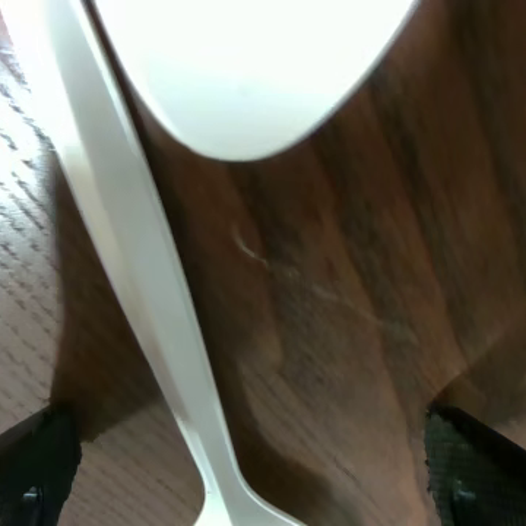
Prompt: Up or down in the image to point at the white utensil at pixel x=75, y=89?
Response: up

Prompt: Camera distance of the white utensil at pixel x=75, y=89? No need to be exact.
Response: 63 millimeters

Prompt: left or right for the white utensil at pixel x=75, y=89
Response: left

